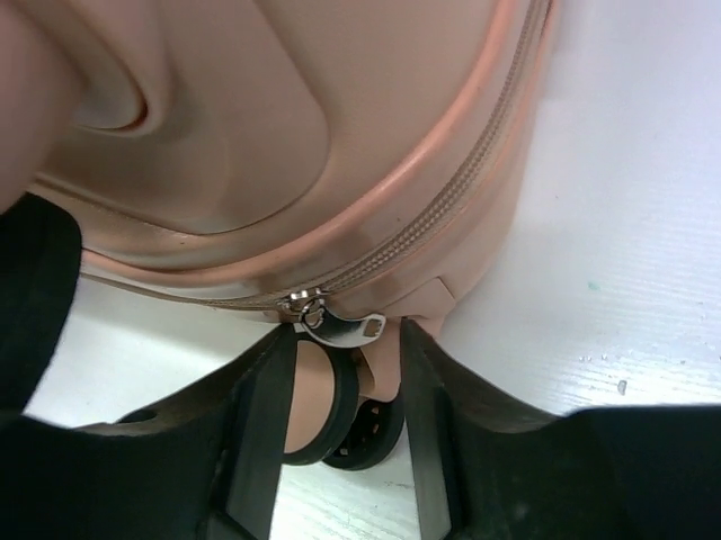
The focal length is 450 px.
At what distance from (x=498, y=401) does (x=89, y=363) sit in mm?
311

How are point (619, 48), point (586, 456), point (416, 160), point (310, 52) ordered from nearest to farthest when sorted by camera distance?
point (586, 456), point (310, 52), point (416, 160), point (619, 48)

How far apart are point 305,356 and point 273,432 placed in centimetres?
6.1

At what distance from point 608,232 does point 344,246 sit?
0.173 metres

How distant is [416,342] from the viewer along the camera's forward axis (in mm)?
120

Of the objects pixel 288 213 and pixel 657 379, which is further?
pixel 657 379

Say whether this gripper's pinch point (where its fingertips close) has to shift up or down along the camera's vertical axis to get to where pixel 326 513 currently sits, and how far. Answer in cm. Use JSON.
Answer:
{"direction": "down", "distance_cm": 9.7}

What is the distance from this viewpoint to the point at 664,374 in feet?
0.605

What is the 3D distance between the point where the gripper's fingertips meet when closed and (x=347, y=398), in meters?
0.030

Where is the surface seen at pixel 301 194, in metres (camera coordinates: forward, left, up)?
(0.079, 0.011, 0.014)

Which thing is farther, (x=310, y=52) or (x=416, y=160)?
(x=416, y=160)

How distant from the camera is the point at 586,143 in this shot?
0.233 meters

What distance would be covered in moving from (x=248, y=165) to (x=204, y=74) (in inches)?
0.60

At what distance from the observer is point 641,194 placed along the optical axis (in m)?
0.214

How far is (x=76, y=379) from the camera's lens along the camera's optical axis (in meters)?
0.304

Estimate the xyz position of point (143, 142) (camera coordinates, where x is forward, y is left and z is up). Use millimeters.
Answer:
(70, 35, 21)

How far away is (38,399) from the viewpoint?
309 millimetres

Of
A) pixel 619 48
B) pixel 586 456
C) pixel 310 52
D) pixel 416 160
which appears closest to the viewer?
pixel 586 456

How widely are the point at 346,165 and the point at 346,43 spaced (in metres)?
0.020

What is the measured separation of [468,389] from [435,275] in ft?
0.173

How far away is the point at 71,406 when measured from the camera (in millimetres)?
297

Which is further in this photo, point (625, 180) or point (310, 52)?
point (625, 180)

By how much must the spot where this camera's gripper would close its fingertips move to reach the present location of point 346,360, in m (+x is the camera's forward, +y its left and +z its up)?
(0.015, 0.001, -0.013)

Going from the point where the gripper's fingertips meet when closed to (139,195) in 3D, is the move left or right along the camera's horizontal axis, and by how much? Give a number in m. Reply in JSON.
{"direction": "left", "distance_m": 0.035}

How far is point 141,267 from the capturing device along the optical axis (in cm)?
10.2

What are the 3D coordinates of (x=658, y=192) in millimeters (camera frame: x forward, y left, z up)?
(211, -142, 39)

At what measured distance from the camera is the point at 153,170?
7.5 centimetres
